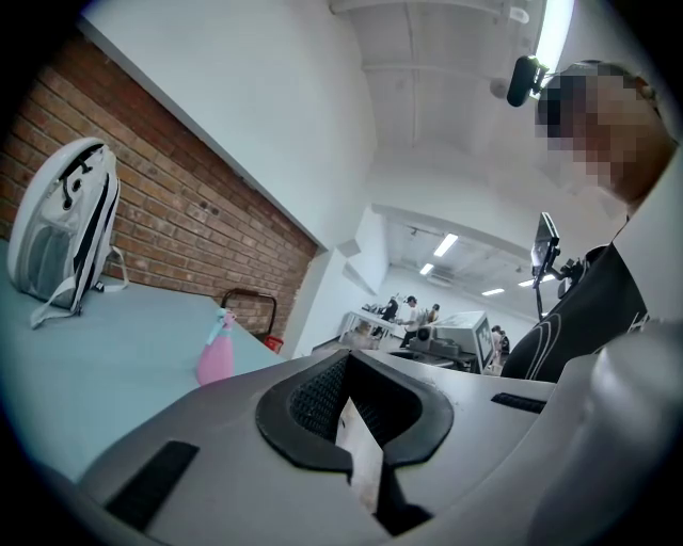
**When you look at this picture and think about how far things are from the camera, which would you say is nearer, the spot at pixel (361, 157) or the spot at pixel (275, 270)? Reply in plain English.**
The spot at pixel (275, 270) is nearer the lens.

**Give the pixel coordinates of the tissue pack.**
The camera can't see the tissue pack from here.

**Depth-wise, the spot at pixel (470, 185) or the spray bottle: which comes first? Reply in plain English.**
the spray bottle

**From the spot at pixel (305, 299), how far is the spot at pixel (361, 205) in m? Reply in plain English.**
About 1.17 m.

